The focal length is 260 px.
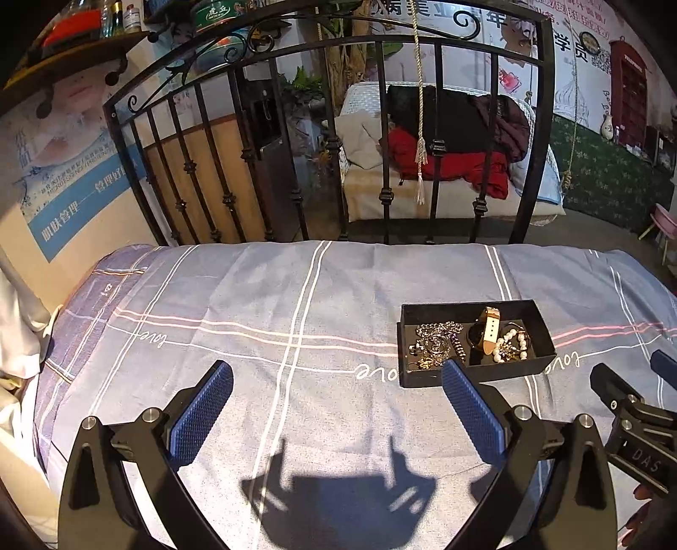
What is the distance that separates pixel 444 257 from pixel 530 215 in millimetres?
309

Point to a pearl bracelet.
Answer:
(510, 343)

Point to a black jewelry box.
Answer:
(546, 334)

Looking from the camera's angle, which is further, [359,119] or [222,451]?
[359,119]

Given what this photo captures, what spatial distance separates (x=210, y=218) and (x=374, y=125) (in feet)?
2.972

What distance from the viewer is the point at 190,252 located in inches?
20.10

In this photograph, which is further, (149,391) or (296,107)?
(296,107)

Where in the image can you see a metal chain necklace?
(434, 339)

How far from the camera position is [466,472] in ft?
0.620

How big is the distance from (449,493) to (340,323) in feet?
0.823

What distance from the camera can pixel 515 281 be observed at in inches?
13.82

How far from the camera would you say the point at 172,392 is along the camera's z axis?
0.277 meters

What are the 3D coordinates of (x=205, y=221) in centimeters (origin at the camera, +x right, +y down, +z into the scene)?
(-44.5, -21.5, 77.8)

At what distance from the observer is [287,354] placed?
31.7 centimetres

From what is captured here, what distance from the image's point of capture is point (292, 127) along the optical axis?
1.630 meters

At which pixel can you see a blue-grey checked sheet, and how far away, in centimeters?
[254,305], 37.6 centimeters

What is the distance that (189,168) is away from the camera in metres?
0.619

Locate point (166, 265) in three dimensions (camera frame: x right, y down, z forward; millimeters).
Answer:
(-383, -45, 489)

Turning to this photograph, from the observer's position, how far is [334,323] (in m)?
0.346

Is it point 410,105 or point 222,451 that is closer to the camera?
point 222,451

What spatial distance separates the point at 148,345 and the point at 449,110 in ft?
4.524
